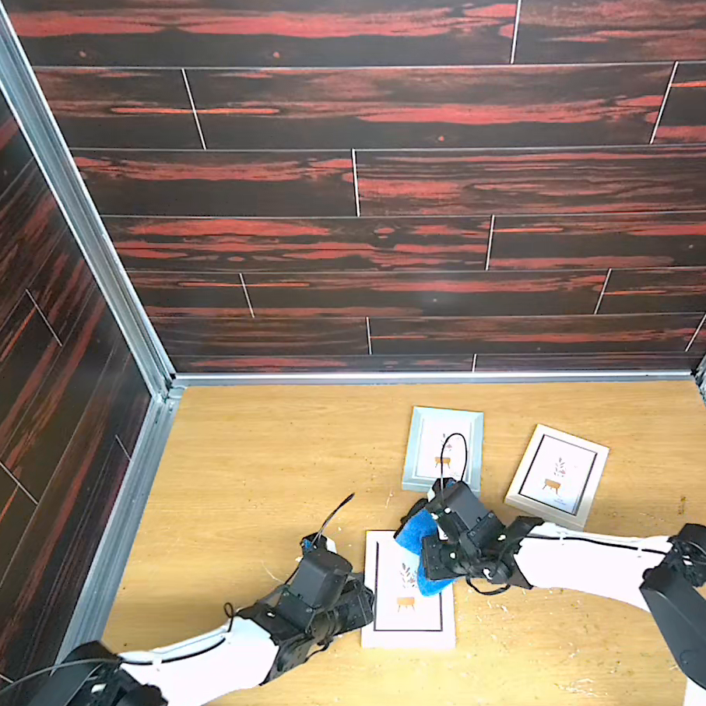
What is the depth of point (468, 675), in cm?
84.7
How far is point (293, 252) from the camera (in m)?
1.016
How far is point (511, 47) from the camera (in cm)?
76.5
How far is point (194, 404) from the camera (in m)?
1.220
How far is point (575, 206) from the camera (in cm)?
94.1
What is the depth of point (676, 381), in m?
1.228
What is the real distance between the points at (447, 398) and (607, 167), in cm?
51.3
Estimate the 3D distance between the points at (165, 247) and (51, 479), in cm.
43.9
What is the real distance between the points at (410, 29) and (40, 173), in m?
0.595
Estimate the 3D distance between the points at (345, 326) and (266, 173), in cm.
33.0
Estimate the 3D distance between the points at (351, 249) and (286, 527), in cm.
50.1
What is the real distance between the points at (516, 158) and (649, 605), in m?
0.698
